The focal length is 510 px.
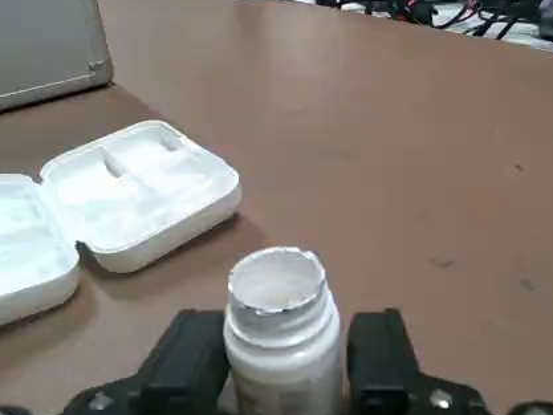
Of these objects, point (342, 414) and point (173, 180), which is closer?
point (342, 414)

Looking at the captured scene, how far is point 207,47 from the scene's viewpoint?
1.794ft

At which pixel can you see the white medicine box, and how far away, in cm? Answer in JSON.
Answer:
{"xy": [55, 212], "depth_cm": 25.6}

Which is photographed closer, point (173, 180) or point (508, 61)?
point (173, 180)

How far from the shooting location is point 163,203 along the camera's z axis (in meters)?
0.246

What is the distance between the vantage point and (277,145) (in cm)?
33.2

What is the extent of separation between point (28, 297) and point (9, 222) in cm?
6.3

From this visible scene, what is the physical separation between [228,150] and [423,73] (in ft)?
0.667

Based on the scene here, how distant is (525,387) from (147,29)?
600 mm

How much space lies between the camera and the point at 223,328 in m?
0.143

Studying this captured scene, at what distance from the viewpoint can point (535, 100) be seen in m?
0.365

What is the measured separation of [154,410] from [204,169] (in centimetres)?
15.9

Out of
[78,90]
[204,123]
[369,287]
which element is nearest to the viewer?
[369,287]

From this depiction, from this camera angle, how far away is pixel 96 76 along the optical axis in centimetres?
44.1

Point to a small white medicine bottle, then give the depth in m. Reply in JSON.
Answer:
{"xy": [281, 357], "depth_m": 0.133}

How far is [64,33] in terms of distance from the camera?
41.3 centimetres

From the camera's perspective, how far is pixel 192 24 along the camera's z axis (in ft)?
2.115

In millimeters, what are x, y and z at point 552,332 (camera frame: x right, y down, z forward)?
(101, 46, 183)

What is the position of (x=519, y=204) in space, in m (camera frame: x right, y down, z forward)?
(0.124, -0.001, 0.253)
